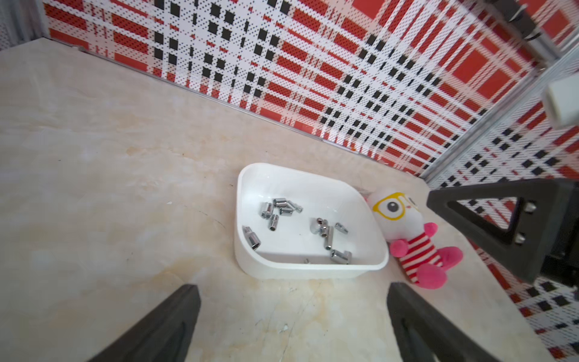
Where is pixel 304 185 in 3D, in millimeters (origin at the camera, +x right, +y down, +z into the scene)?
(24, 12, 383)

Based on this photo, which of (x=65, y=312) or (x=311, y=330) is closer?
(x=65, y=312)

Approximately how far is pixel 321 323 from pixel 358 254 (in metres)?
0.14

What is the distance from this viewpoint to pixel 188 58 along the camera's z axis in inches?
20.25

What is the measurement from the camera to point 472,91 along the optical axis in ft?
2.09

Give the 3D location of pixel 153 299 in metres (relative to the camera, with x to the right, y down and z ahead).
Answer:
(-0.148, 0.121, 0.217)

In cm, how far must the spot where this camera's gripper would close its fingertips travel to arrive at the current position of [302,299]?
22.0

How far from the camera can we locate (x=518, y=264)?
0.461 feet

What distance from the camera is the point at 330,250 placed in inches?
14.23

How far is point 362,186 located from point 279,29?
42.9cm

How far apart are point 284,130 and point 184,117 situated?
26.0cm

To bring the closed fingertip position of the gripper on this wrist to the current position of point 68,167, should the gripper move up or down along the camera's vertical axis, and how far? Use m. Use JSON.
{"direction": "up", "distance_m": 0.064}

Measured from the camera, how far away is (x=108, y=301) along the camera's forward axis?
201 mm

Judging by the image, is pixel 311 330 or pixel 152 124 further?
pixel 152 124

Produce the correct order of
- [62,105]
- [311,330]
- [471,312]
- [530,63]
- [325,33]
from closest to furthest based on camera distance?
[311,330], [62,105], [471,312], [325,33], [530,63]

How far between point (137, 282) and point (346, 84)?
623 millimetres

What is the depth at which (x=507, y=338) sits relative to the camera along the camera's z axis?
0.41m

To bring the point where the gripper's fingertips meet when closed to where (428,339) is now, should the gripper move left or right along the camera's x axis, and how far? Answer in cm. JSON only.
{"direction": "right", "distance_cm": 4.6}

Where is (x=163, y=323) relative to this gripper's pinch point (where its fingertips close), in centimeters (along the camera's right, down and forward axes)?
(-4.6, -0.2, -2.3)

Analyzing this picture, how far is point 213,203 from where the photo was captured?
32.5cm

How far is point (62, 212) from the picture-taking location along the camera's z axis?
0.23m

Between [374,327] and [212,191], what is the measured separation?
0.32 meters

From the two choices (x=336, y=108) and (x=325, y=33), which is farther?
(x=336, y=108)

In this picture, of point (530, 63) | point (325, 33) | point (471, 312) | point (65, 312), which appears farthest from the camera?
point (530, 63)

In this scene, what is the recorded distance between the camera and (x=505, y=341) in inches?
15.96

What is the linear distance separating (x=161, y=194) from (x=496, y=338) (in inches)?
26.01

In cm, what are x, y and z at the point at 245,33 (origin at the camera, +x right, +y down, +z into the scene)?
(-11.4, -32.8, 49.0)
